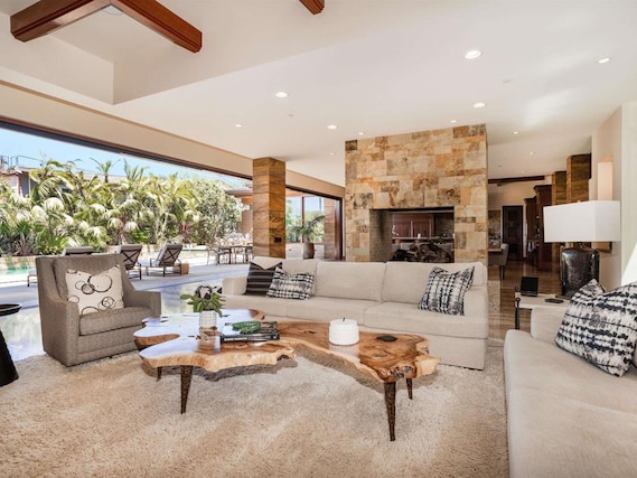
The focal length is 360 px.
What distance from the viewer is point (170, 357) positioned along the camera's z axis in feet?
6.48

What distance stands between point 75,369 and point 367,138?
16.8ft

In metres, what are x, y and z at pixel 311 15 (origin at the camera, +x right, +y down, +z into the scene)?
(-0.06, -1.97, 3.16)

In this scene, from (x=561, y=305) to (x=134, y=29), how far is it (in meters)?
4.64

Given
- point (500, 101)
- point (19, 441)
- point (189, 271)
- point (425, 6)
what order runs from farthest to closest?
point (189, 271) > point (500, 101) > point (425, 6) > point (19, 441)

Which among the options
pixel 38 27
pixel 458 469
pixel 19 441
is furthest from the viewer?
pixel 38 27

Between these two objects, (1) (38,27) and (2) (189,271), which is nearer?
(1) (38,27)

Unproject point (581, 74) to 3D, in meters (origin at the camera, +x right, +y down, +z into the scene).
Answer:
(2.74, -1.71, 3.69)

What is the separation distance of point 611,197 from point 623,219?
2.20ft

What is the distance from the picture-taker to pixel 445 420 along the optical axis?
205 centimetres

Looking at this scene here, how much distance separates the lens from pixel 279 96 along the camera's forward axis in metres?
4.28

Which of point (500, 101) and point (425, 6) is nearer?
point (425, 6)

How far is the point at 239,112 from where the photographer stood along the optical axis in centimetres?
486

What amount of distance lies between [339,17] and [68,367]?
3671 mm

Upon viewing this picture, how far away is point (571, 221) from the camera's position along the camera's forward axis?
2.88m

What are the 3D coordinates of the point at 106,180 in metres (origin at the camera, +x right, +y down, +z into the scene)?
(-5.91, -1.63, 10.16)

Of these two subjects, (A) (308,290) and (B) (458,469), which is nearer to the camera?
(B) (458,469)

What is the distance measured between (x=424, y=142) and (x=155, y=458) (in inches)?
214

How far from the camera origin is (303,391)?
97.3 inches

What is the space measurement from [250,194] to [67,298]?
11504 mm

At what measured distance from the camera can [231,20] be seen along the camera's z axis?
3.48 m

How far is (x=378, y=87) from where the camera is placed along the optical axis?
405 cm

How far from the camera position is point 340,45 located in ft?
10.1
